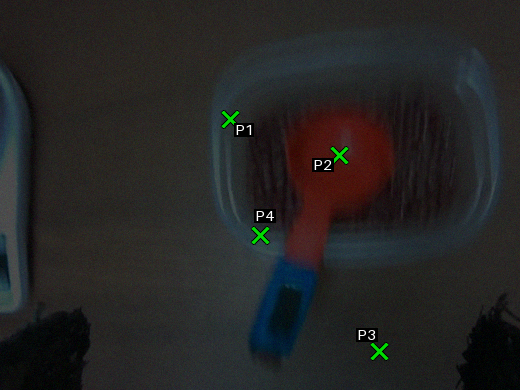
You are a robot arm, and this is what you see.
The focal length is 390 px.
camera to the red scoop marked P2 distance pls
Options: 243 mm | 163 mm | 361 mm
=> 243 mm
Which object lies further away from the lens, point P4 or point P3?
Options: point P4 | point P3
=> point P3
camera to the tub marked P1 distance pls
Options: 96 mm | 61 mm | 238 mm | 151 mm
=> 238 mm
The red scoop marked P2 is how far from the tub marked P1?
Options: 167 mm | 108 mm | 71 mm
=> 71 mm
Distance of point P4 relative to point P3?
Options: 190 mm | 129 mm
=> 129 mm
